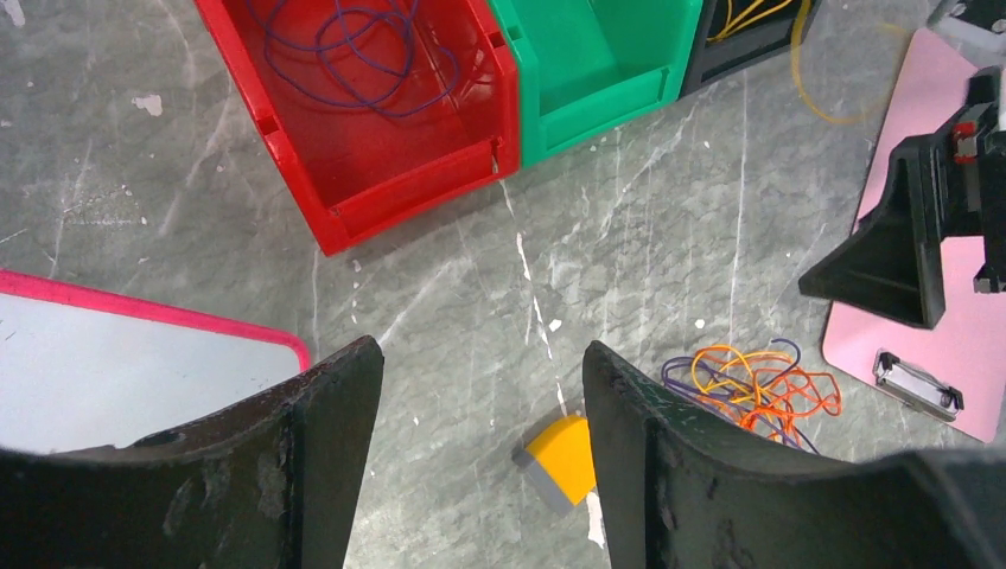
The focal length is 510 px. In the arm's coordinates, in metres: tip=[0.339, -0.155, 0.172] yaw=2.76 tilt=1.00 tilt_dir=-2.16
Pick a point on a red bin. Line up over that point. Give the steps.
Red bin: pixel (371, 166)
Going straight down, the gripper lands at: (409, 337)
Offset right in the image ~ -0.025 m
Offset up in the image ~ 0.100 m
Image right, in the arm's axes = (cos(yaw), sin(yaw)) = (cos(2.76), sin(2.76)) = (-0.928, 0.372)
Image up, in the arm's axes = (-sin(yaw), cos(yaw)) = (-0.372, -0.928)
Move = offset right * image right + offset up * image up = -0.025 * (-0.928, 0.372) + 0.100 * (-0.372, -0.928) = (-0.014, -0.102) m
New position = tip + move = (0.339, -0.155) + (-0.014, -0.102) = (0.325, -0.257) m
Length of the move = sqrt((-0.014)**2 + (-0.102)**2) = 0.103 m
Lined up before moving (within 0.02 m)? 0.103 >= 0.02, so no
